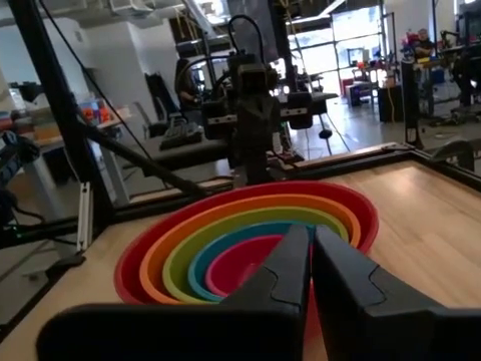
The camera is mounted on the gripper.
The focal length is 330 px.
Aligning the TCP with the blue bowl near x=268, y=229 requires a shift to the left.
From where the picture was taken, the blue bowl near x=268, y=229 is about 40 centimeters away.
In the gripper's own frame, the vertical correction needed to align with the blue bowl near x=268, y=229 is 14 centimeters down.
